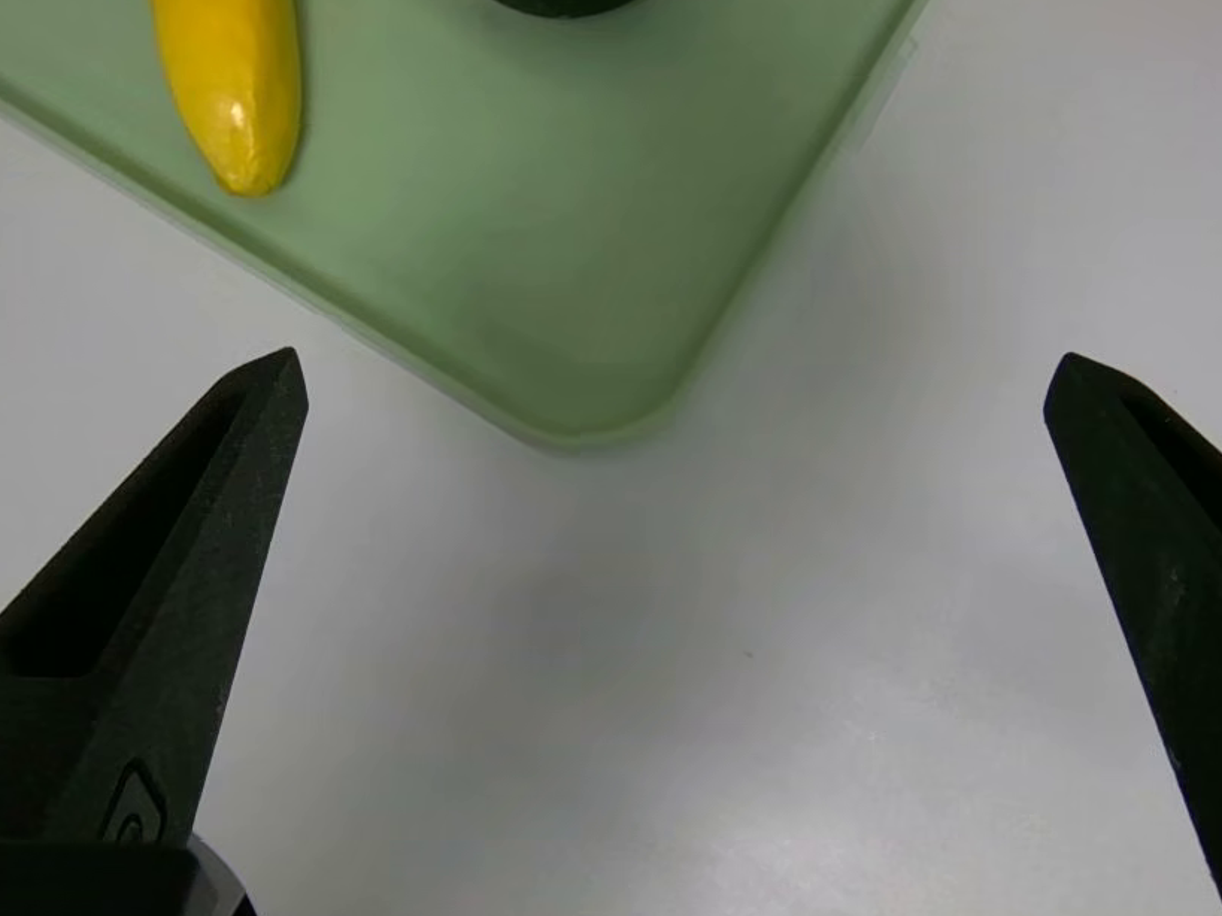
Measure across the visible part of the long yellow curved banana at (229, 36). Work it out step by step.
True span ≈ 3.4 cm
Endpoints: (159, 44), (295, 29)
Span in the image = √((295 - 159)² + (44 - 29)²) = 137 px
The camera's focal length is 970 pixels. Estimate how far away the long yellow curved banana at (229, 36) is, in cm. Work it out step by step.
Distance from the camera = focal length × true span / span in the image = 970 × 3.4 / 137 = 24.1 cm
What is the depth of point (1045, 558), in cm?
24.3
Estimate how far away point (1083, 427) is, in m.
0.109
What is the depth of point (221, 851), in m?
0.265
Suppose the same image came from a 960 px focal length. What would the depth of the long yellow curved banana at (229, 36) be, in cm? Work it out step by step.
Distance from the camera = focal length × true span / span in the image = 960 × 3.4 / 137 = 23.8 cm
